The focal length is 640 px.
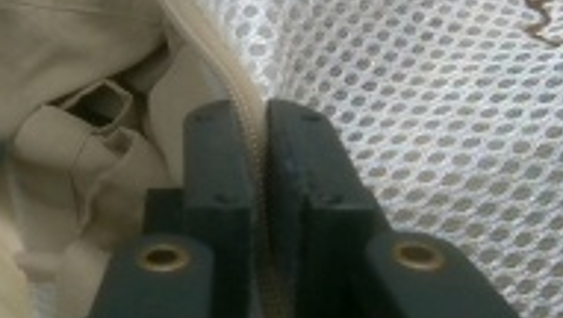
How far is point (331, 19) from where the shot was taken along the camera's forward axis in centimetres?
14.7

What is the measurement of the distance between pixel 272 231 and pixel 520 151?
0.063 metres

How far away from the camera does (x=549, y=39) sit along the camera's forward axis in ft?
0.507

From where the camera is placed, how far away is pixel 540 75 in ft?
0.471

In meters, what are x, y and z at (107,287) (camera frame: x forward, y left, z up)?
(0.064, 0.018, -0.013)

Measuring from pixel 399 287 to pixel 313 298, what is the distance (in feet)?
0.050

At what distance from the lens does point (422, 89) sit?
0.152 metres

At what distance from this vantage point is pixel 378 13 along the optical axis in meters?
0.159

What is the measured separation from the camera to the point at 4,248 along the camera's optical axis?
0.233 metres

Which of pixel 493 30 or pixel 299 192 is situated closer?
pixel 299 192

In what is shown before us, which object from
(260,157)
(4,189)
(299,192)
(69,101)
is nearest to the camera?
(299,192)

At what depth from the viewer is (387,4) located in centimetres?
16.2

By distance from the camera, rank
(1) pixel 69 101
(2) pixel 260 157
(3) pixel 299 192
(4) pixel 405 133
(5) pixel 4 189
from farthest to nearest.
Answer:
(5) pixel 4 189 > (1) pixel 69 101 > (4) pixel 405 133 > (2) pixel 260 157 > (3) pixel 299 192

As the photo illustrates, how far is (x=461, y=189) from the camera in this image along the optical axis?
13.4 cm

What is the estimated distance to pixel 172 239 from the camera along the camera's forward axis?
7.2cm

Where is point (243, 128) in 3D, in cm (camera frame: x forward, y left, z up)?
(10.6, 0.7, 0.5)

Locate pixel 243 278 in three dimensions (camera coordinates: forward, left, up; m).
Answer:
(0.079, 0.005, -0.014)

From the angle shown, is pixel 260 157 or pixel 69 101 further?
pixel 69 101

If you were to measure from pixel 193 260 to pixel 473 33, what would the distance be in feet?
0.394

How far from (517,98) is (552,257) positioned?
0.107ft
